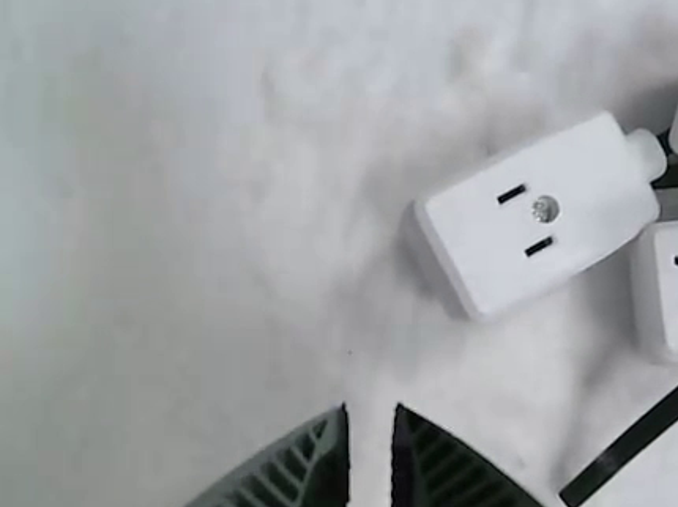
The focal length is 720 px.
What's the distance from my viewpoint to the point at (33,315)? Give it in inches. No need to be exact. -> 7 in
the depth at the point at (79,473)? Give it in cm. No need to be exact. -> 17 cm
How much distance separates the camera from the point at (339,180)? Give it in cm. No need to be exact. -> 16 cm
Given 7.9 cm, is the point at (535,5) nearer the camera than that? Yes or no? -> No
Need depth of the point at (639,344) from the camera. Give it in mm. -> 144 mm
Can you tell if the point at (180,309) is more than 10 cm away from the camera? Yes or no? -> Yes
